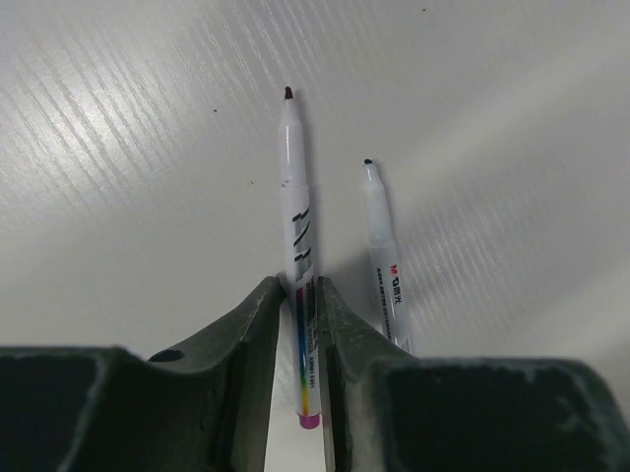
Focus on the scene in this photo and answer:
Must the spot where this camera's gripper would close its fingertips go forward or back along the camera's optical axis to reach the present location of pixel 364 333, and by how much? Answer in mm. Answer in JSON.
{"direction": "back", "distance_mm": 59}

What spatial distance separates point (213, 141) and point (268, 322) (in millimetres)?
68

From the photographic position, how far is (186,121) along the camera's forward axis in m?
0.14

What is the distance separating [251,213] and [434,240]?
7.0 centimetres

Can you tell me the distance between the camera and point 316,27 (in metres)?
0.13

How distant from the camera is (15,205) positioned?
0.14 metres

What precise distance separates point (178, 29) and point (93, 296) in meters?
0.10

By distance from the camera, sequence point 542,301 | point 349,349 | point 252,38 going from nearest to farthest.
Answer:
point 349,349
point 252,38
point 542,301

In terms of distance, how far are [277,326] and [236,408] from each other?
0.07 meters

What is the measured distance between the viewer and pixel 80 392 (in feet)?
0.10

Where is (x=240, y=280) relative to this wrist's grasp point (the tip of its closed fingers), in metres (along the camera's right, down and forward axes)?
(-0.030, -0.002, 0.000)

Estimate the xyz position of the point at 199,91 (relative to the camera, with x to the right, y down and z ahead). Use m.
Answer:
(-0.040, -0.051, 0.132)

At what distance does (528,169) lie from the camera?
14.0cm

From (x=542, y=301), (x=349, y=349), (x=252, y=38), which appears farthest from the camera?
(x=542, y=301)

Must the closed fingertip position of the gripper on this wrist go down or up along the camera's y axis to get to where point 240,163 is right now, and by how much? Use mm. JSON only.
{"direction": "up", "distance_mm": 46}

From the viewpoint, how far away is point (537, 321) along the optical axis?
0.508 ft

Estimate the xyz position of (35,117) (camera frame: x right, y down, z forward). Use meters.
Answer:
(-0.098, -0.043, 0.134)

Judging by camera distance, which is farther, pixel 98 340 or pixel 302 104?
pixel 98 340

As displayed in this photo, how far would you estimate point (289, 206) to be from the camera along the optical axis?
13.8cm

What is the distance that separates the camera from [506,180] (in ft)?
0.46

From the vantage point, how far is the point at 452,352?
0.16m

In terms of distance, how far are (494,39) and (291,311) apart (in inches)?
4.71

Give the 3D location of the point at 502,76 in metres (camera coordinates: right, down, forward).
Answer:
(0.065, -0.056, 0.132)

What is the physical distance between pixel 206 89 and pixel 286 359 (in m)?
0.11

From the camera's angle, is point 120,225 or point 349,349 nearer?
point 349,349

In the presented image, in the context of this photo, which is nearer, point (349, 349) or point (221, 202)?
point (349, 349)

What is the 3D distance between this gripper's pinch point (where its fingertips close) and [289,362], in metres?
0.04
